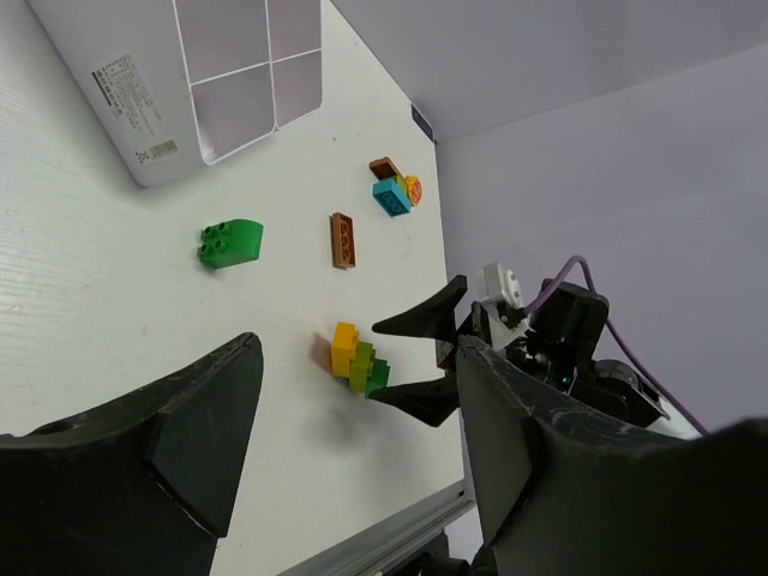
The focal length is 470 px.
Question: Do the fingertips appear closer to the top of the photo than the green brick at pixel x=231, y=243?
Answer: No.

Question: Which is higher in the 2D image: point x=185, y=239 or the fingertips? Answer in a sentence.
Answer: Point x=185, y=239 is higher in the 2D image.

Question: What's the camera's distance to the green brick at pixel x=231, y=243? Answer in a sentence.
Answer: The photo places the green brick at pixel x=231, y=243 at a depth of 0.378 metres.

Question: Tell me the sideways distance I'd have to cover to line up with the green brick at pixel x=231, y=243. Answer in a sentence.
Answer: The side-to-side move that centers the gripper on the green brick at pixel x=231, y=243 is 0.112 metres left.

